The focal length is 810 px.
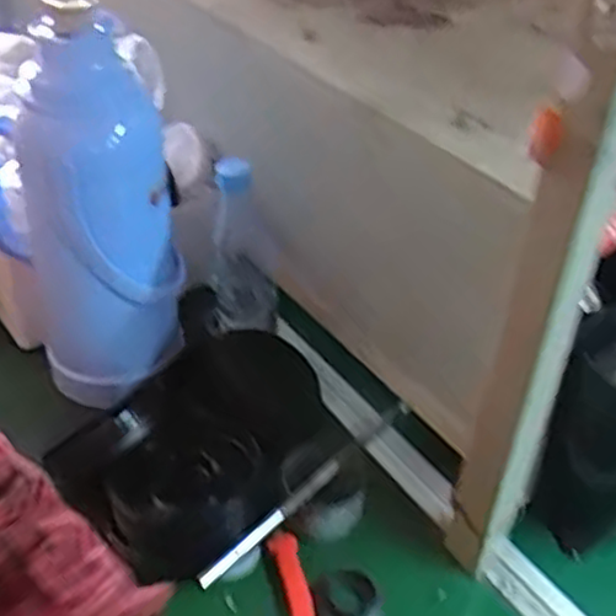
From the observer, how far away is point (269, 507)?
0.686m

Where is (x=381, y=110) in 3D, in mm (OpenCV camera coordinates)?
(55, -147, 601)

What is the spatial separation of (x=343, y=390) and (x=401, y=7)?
375 mm

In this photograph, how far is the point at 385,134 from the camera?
1.982ft

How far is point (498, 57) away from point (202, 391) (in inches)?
15.67

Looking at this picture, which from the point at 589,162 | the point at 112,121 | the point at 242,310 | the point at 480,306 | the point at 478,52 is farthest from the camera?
the point at 242,310

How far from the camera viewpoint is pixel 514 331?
1.811 feet

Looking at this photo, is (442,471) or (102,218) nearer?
(102,218)

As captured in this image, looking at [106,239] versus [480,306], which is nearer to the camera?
[480,306]

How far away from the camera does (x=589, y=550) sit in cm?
69.1

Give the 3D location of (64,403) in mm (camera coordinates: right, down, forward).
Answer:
(-244, 96, 822)

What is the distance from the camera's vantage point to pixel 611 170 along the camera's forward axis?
0.429m

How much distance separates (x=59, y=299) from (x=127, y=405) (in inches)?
4.78

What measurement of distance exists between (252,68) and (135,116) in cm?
14.1

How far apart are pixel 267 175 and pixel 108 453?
296 millimetres

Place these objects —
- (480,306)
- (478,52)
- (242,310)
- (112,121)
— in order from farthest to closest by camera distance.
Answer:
(242,310)
(478,52)
(112,121)
(480,306)

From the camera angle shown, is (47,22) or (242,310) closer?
(47,22)

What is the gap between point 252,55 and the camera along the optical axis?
742 millimetres

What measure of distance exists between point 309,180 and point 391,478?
0.941 ft

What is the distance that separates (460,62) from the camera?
72.3cm

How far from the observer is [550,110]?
0.441 m

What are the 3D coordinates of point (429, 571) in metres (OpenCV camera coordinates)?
(0.103, 0.223, 0.681)

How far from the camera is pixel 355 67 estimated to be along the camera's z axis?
643 millimetres
